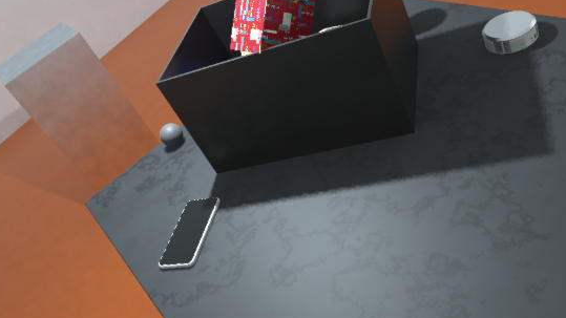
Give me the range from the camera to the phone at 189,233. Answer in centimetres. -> 99.8 cm.
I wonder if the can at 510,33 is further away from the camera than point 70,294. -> No.
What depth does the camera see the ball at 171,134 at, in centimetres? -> 122.4 cm.
